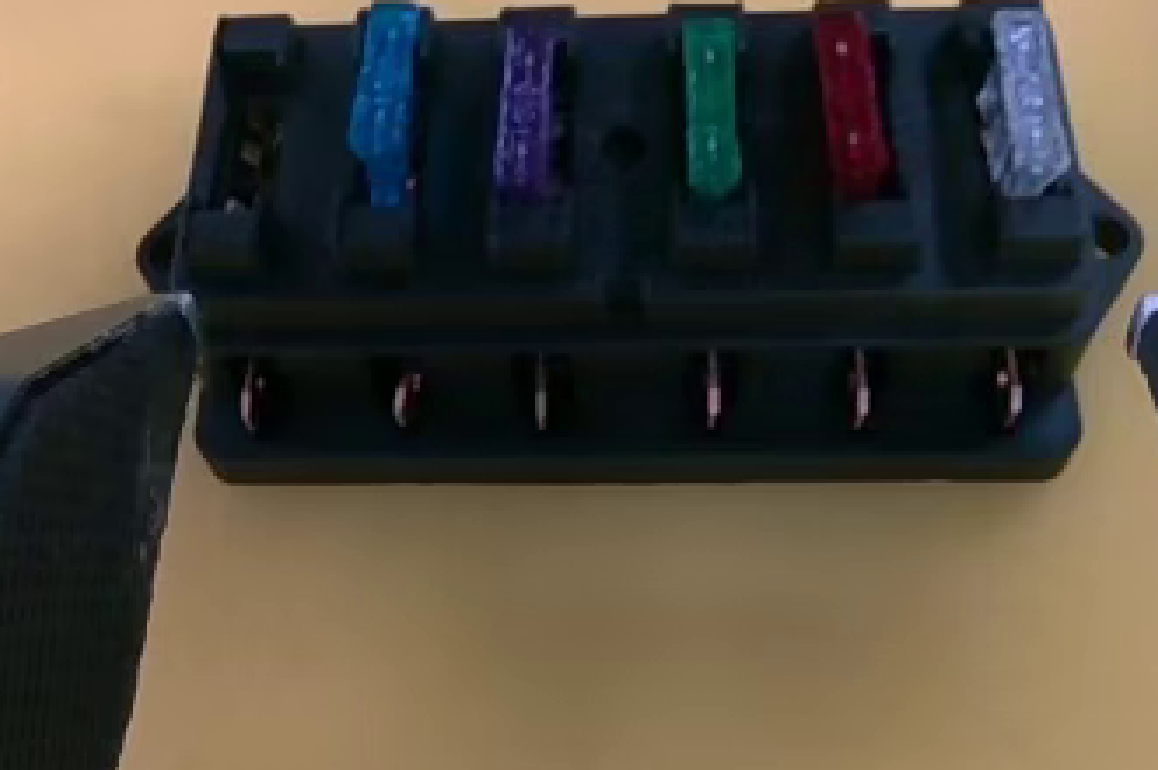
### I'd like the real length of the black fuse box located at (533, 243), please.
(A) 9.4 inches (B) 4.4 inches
B

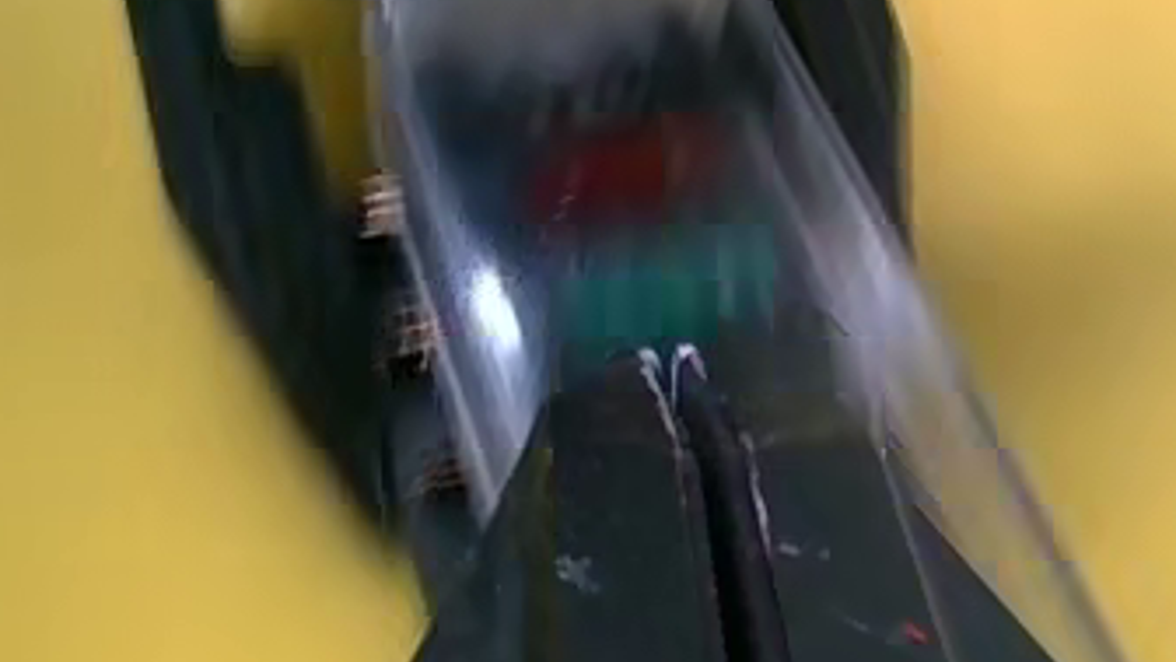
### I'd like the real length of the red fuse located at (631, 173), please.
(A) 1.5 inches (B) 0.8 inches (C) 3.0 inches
B

